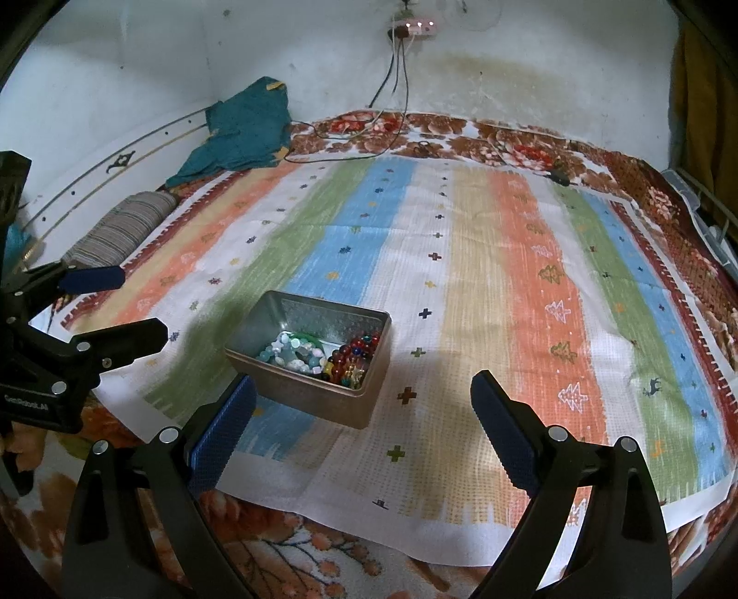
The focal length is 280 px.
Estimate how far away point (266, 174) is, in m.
0.737
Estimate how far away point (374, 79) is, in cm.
83.8
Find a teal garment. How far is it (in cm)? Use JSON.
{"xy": [249, 126], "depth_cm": 84.1}
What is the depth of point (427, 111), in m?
0.881
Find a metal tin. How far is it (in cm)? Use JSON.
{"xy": [277, 310], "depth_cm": 31.1}
